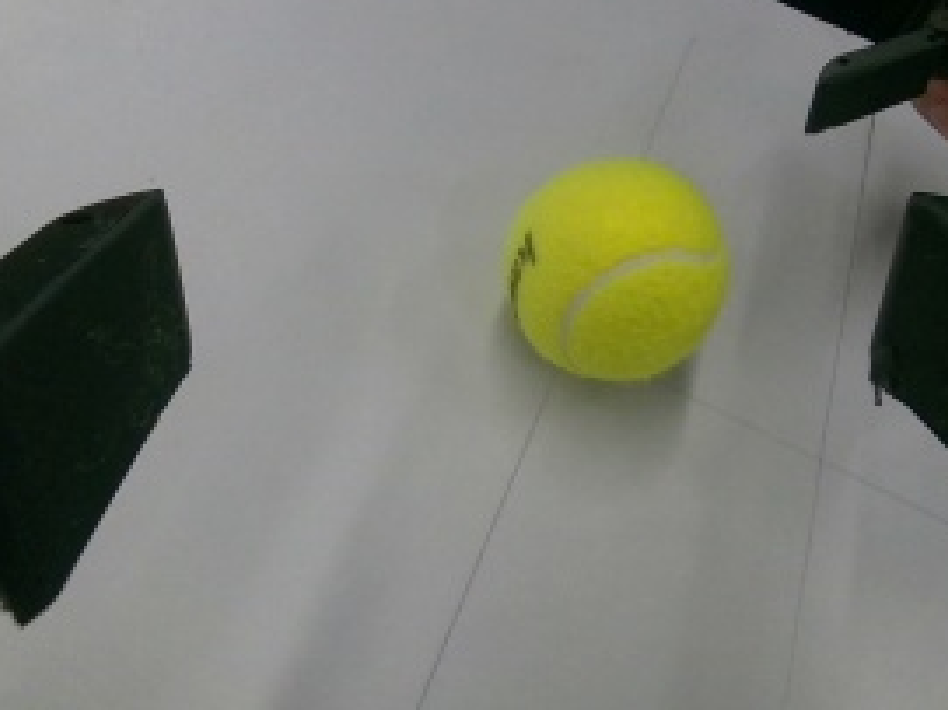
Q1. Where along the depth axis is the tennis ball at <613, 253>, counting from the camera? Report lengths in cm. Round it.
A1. 20 centimeters

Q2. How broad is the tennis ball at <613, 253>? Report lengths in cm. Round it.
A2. 6 centimeters

